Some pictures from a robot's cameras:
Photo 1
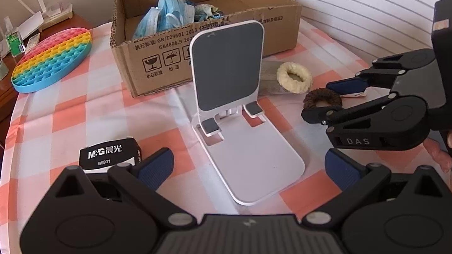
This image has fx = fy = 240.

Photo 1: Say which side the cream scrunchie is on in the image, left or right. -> Right
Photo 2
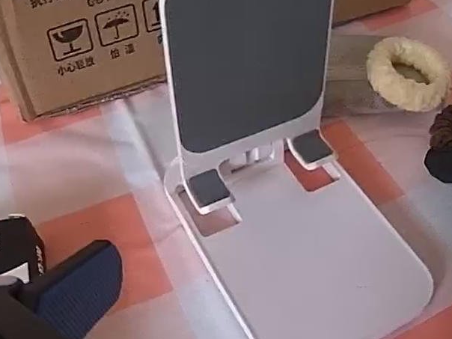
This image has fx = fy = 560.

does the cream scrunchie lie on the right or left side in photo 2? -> Right
